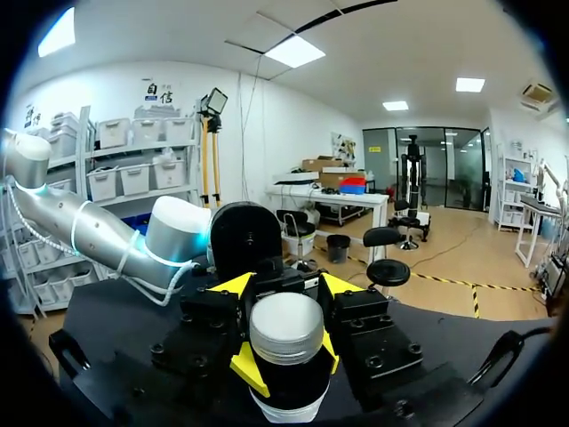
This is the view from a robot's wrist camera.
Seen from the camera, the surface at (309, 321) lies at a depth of 8.5 centimeters.
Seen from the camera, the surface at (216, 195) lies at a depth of 182.8 centimeters.
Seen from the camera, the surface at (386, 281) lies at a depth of 100.4 centimeters.
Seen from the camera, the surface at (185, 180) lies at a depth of 178.4 centimeters.
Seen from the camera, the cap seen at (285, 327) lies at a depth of 8.0 centimeters.
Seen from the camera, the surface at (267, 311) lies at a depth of 8.9 centimeters.
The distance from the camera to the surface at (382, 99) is 313.3 centimeters.
